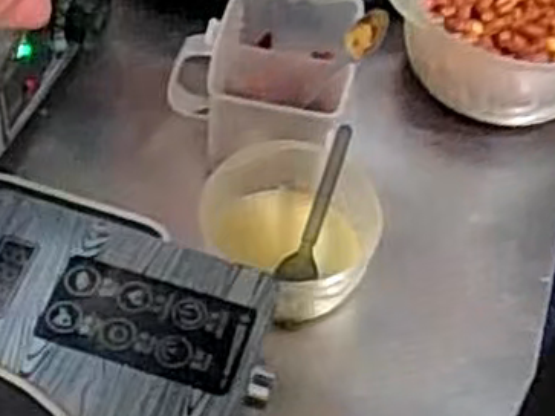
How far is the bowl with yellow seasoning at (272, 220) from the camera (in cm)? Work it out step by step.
Edge pixels: (290, 141), (290, 328)
Real size ≈ 12.0 cm
Size in the image = 328 − 141 = 187 px
Focal length ≈ 1040 px
Depth = focal length × real size ÷ size in the image = 1040 × 12.0 ÷ 187 = 66.7 cm
